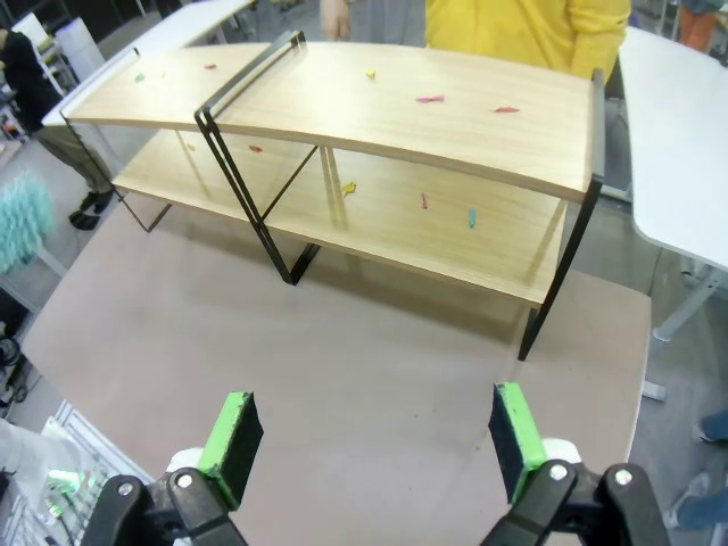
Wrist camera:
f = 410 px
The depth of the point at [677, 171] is 0.664 metres.
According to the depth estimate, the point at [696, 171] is 0.659 metres from the camera.
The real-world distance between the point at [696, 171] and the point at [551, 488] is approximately 0.917 metres.
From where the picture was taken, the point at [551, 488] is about 0.080 metres away.
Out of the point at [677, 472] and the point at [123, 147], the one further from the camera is the point at [123, 147].
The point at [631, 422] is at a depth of 0.475 metres.
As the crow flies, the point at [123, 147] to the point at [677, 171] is 2.377 metres.
